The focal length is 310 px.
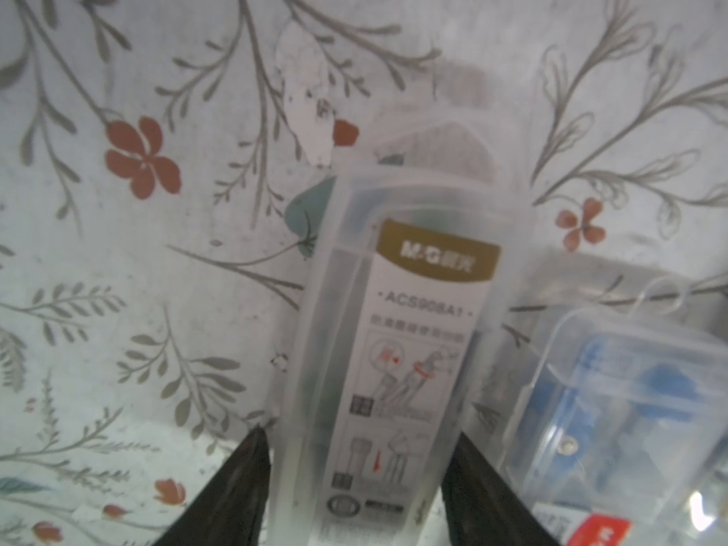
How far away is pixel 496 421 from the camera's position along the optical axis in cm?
9.2

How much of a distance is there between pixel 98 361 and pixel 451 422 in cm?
10.5

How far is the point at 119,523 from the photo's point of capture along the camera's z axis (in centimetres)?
11.5

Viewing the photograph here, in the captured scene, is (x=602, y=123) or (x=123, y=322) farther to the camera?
(x=123, y=322)

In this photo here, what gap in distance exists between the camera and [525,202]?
0.246 ft

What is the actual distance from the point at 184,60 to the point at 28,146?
47 mm

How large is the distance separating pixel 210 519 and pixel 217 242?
0.06 m

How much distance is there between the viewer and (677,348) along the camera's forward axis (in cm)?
7.8

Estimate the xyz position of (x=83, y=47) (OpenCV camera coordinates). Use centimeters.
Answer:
(-6.5, -4.9, 6.9)

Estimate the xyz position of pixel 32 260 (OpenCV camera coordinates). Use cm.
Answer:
(-9.4, -0.3, 8.6)

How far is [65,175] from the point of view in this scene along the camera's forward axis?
78 millimetres

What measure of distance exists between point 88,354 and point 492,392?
122 mm

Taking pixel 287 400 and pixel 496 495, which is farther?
pixel 287 400

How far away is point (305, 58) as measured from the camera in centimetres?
6.8

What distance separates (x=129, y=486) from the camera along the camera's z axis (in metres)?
0.11

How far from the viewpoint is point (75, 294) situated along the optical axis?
88 millimetres
